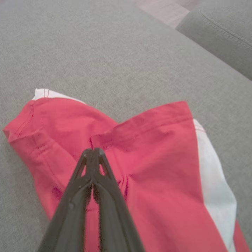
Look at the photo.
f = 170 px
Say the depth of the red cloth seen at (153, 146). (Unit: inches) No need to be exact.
6 in.
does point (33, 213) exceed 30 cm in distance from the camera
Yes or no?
No
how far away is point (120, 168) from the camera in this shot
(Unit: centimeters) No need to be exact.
Its depth is about 15 cm.
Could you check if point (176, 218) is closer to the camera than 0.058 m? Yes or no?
No
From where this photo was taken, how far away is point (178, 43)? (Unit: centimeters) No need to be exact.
That's 30 cm.
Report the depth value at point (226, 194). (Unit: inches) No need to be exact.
Looks like 6 in.
